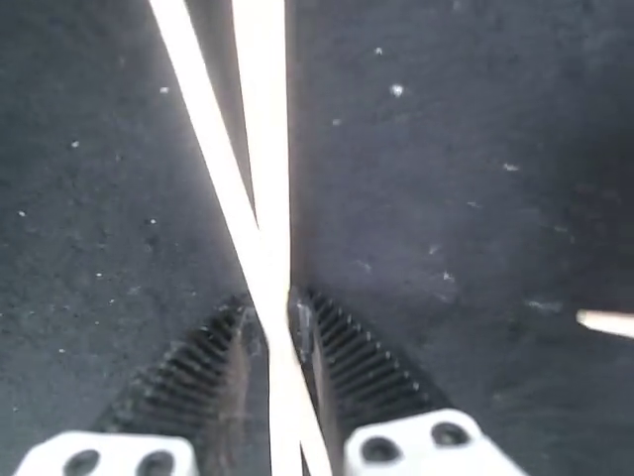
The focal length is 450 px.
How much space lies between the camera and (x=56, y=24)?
0.345 ft

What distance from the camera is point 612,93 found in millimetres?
105

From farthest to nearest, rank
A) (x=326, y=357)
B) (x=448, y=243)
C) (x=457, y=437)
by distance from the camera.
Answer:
(x=448, y=243), (x=326, y=357), (x=457, y=437)

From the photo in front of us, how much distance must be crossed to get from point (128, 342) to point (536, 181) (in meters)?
0.133

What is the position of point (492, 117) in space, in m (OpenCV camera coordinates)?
(0.044, -0.028, 0.109)

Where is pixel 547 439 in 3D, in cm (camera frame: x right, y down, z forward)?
(8.4, 7.4, 16.0)

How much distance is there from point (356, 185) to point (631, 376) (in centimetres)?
11.1

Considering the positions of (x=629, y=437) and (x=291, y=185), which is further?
(x=629, y=437)

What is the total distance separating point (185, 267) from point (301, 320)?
1.54 inches

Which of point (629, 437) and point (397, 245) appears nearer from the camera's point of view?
point (397, 245)

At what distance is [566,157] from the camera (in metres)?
0.113

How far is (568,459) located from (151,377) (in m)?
0.155

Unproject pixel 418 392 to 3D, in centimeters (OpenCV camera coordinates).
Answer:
(2.1, 3.2, 8.9)

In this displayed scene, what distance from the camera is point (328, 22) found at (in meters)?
0.102

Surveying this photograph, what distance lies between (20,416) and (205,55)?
0.508ft

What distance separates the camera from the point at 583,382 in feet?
0.480

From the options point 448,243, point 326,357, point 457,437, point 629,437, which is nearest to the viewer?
point 457,437

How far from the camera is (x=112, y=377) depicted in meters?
0.158

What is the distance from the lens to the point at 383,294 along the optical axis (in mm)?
135

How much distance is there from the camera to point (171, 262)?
134 mm

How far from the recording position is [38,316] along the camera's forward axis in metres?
0.147

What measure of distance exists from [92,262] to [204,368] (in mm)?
62
